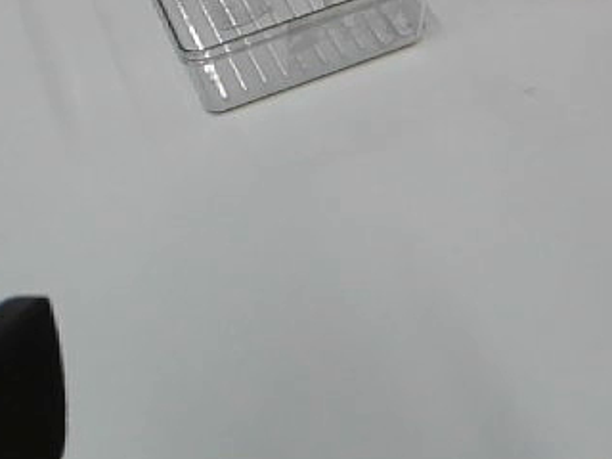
Query: the depth at the surface at column 567, row 324? No need to be exact. Don't use digits.
Result: thirty-nine centimetres
Query: What's the depth to the surface at column 310, row 410? No need to be exact. Don't use digits.
Result: thirty-eight centimetres
Query: Please tell me whether the surface at column 467, row 406 or the surface at column 373, row 48 is farther from the camera.
Result: the surface at column 373, row 48
Query: what depth is the surface at column 249, row 433 at
No need to be exact. Don't use digits.
Result: thirty-eight centimetres
Query: distance from camera to the surface at column 182, row 257? No need to be exact. Don't use digits.
Result: forty-three centimetres
Query: Find the depth of the surface at column 524, row 285. No need to be exact. Don't use digits.
Result: forty-one centimetres
Query: what is distance between the surface at column 467, row 406 and the surface at column 182, row 257
No need to be exact. Don't use digits.
Result: fourteen centimetres
